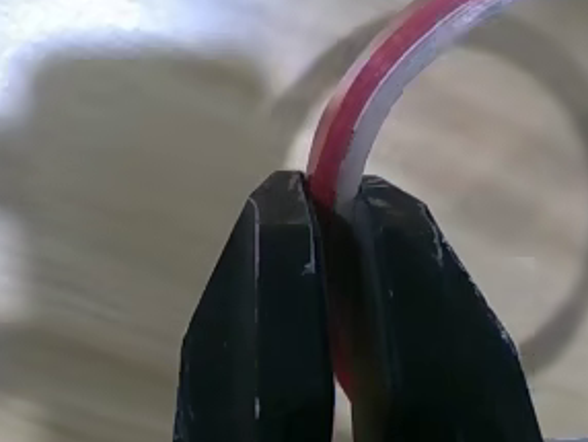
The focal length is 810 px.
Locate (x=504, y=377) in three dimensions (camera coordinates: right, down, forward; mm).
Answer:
(22, 16, 87)

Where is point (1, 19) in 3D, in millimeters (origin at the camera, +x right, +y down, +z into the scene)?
(-59, -41, 159)

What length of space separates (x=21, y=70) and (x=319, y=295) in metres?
0.10

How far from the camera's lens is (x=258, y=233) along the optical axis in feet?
0.35

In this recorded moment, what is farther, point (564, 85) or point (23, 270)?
point (564, 85)

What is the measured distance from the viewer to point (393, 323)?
3.67 inches

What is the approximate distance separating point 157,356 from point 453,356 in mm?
99

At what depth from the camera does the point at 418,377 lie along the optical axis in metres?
0.09

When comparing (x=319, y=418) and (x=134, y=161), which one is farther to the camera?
(x=134, y=161)

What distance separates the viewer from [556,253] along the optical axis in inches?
7.88

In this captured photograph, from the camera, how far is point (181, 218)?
0.17m

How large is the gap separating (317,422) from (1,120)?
108 millimetres

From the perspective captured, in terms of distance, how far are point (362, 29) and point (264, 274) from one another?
0.307ft

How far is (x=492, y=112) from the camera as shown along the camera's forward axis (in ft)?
0.62

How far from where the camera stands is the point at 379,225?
0.11 metres

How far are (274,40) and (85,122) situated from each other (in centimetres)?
4.4

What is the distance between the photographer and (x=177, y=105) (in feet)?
0.56

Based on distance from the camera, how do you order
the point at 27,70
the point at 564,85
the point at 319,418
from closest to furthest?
the point at 319,418, the point at 27,70, the point at 564,85

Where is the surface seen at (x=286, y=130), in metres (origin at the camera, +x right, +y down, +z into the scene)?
(-0.002, -0.020, 0.175)

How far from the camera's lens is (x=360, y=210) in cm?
11.6

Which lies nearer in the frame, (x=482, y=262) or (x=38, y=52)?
(x=38, y=52)

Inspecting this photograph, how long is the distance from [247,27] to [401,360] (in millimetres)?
103

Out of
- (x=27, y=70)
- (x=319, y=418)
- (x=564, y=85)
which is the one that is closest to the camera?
(x=319, y=418)
